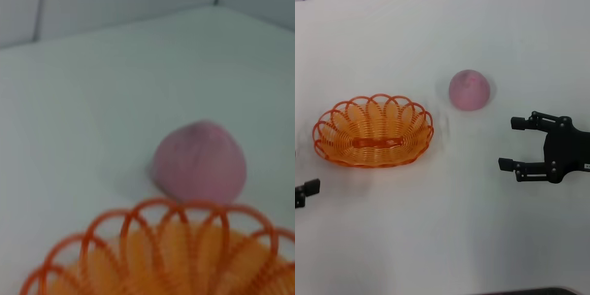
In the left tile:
| farther from viewpoint the peach located at (199, 163) vs the surface at (101, 61) | the surface at (101, 61) |
| viewer distance to the surface at (216, 69) | 0.671 m |
| depth diff the surface at (282, 18) - the surface at (18, 99) | 0.354 m |
| distant one of the surface at (155, 115), the surface at (225, 231) | the surface at (155, 115) |
